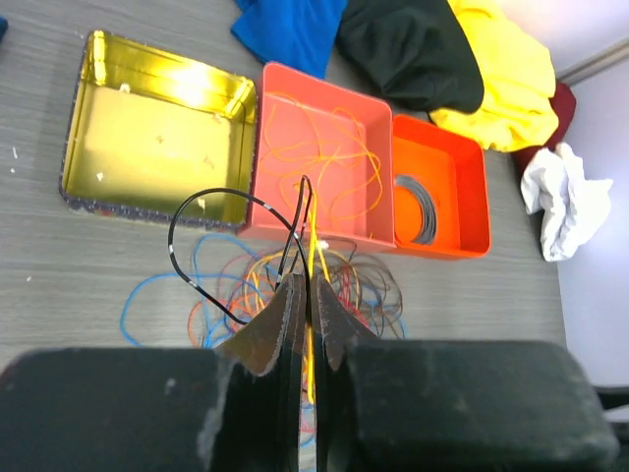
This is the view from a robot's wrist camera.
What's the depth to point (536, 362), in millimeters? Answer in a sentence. Point (536, 362) appears at a camera distance of 34 millimeters.
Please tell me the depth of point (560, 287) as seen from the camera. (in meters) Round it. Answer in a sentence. Point (560, 287) sits 0.74 meters from the camera.
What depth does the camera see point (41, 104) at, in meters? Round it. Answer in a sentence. The z-distance from the camera to point (41, 104) is 0.37 meters.
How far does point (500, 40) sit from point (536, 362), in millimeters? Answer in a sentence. Point (536, 362) and point (500, 40) are 735 millimeters apart.
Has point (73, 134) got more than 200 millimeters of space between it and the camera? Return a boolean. True
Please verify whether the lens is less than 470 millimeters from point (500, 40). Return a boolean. False
